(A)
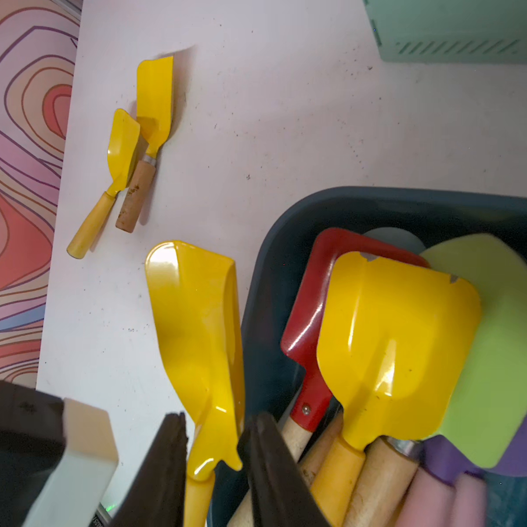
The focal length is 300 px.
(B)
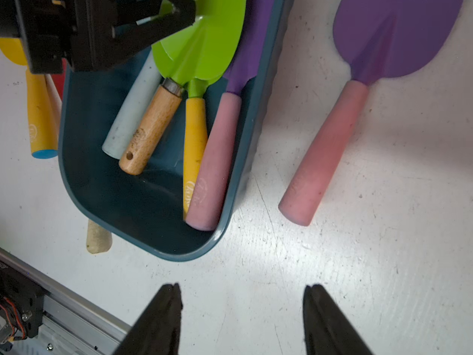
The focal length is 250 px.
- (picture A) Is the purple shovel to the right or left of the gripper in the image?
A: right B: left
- A
